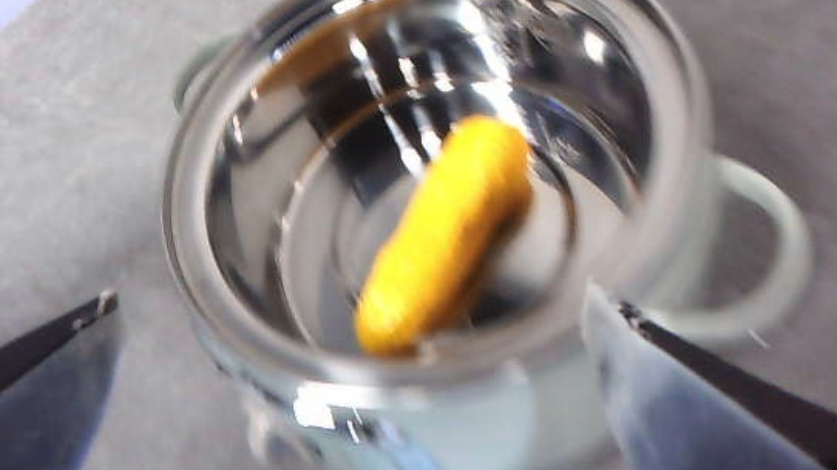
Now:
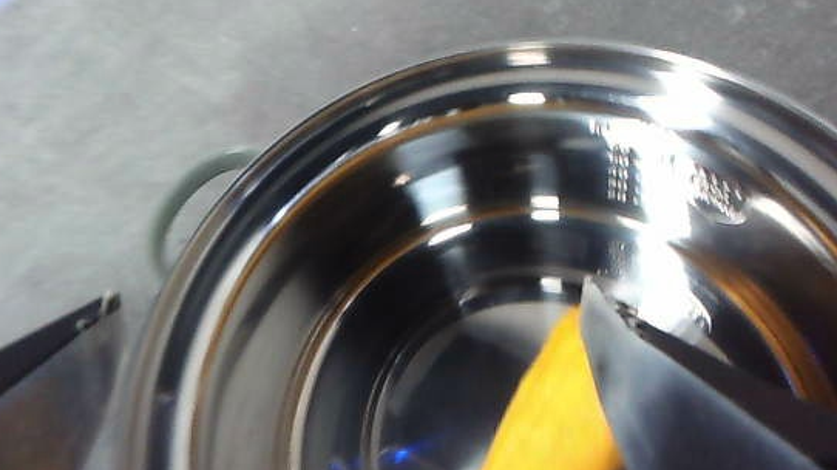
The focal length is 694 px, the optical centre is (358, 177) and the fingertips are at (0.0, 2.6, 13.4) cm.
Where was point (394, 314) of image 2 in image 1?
[358, 154]
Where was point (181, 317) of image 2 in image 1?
[197, 130]
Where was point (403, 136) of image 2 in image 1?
[340, 19]
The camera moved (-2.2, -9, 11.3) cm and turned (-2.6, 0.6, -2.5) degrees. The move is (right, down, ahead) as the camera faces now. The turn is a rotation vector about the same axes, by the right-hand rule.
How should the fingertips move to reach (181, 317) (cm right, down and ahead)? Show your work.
Same point in image 1: (197, 130)
Lens distortion: small
With the camera's turn undone = (197, 130) rotated by (2.6, -0.6, 2.5) degrees = (192, 91)
Disparity in y = 91 - 317 = -226 px
Pixels from centre = 91 - 177 = -86 px
Depth = (focal length * move down - pixels from centre * move ahead) / disparity = (694 * (-9) - (-86) * 11.3) / (-226) = (-6246 - (-971.8)) / (-226) = -5274.2 / (-226) = 23.3 cm
Right of the camera = (x - centre x) * depth / focal length = (181 - 358) * 23.3 / 694 = -5.9 cm
Down from the camera = (y - centre y) * depth / focal length = (317 - 177) * 23.3 / 694 = 4.7 cm
Offset = (right, down, depth) - fingertips = (-5.9, 4.7, 23.3) - (0.0, 2.6, 13.4) = (-5.9, 2.1, 9.9) cm
Between the fingers? no
